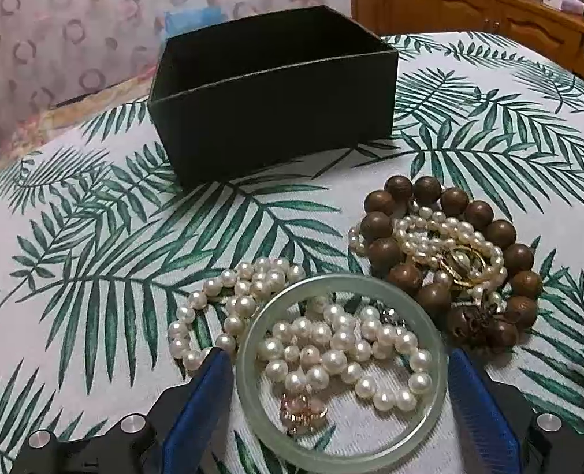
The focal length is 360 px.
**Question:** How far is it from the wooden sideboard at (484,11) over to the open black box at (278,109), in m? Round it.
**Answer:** Approx. 1.44 metres.

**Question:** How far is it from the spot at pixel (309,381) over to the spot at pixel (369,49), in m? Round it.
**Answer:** Approx. 0.18 metres.

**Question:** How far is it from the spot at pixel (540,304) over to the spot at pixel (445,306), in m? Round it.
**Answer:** Approx. 0.05 metres.

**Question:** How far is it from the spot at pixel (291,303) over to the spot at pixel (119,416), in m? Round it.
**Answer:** Approx. 0.08 metres.

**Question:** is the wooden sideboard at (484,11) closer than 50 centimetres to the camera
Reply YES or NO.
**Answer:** NO.

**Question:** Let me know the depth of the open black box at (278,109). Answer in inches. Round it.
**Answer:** Approx. 7 inches.

